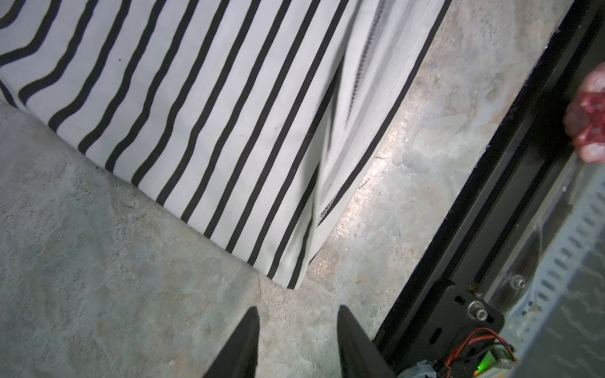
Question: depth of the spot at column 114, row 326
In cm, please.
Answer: Roughly 16.2 cm.

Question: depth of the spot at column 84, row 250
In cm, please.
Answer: Roughly 15.5 cm.

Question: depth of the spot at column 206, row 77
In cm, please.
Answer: Roughly 15.2 cm.

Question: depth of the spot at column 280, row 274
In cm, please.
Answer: Roughly 17.2 cm.

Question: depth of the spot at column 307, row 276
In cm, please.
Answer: Roughly 17.4 cm.

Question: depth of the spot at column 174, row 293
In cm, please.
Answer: Roughly 16.4 cm.

